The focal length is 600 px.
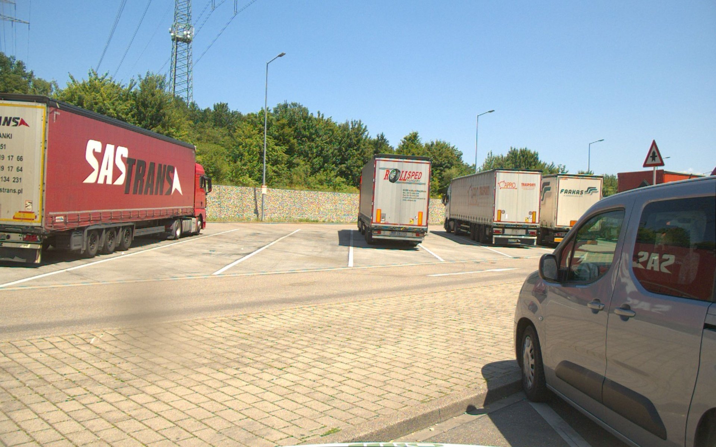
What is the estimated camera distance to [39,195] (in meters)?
14.3

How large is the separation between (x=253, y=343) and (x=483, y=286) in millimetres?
6915

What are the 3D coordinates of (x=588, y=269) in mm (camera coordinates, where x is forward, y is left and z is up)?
(4516, -1683, -355)

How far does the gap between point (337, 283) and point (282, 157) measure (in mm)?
40529

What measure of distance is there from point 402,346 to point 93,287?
834 cm

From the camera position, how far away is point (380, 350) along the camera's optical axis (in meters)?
6.43

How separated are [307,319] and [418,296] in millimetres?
2926

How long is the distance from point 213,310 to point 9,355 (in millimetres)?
3924

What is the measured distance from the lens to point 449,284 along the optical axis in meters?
13.9

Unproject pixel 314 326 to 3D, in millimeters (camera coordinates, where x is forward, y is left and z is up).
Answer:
(7660, 626, -1288)

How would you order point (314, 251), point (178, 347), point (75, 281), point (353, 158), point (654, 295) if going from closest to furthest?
point (654, 295) → point (178, 347) → point (75, 281) → point (314, 251) → point (353, 158)

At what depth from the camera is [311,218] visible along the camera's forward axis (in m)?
52.2

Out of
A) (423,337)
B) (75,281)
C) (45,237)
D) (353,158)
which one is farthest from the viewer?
(353,158)

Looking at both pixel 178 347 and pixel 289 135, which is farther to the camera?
pixel 289 135

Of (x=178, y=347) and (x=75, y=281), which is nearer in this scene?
(x=178, y=347)

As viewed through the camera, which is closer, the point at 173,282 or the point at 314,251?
the point at 173,282

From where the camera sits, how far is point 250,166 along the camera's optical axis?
168 feet

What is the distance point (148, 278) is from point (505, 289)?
8.16 metres

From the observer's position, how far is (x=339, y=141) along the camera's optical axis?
5969cm

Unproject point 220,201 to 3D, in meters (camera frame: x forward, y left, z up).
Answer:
(45.86, 10.93, 1.35)

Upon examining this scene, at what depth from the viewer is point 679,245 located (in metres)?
3.21

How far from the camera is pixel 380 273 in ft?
54.9

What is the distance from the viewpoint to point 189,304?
998 centimetres
